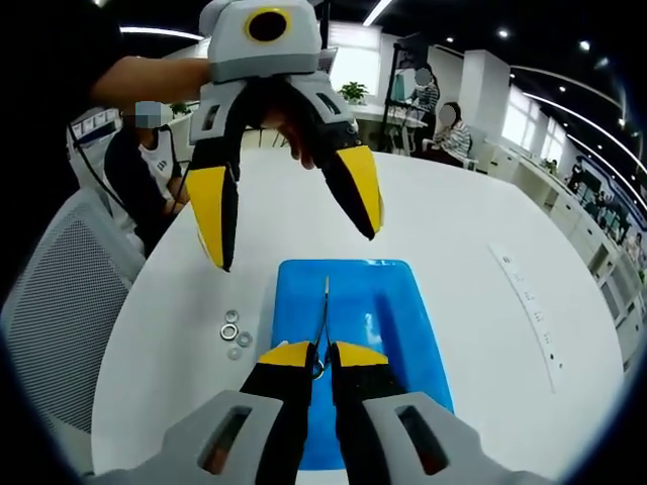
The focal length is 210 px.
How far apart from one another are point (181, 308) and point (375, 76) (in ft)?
14.433

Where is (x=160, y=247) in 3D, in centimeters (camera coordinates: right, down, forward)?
(-25.9, 0.1, 26.1)

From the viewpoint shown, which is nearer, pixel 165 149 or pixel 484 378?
pixel 484 378

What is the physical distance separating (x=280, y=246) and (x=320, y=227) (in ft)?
0.227

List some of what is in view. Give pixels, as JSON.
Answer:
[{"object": "tweezers", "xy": [326, 304]}, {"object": "mesh chair", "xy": [61, 304]}]

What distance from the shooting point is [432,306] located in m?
0.222

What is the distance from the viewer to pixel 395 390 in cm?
6.0

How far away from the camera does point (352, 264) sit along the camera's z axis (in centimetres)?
19.5

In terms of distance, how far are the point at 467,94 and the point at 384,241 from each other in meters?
4.309

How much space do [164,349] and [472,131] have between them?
8.281ft

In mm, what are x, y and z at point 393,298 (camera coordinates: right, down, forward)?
(69, 53, 206)

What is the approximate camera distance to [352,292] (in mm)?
218

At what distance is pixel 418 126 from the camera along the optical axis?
186.5 cm

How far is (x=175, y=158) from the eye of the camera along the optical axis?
0.688 meters

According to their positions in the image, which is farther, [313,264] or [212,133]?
[313,264]

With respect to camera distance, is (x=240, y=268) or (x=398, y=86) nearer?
(x=240, y=268)

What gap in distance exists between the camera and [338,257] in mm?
274

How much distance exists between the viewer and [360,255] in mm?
279
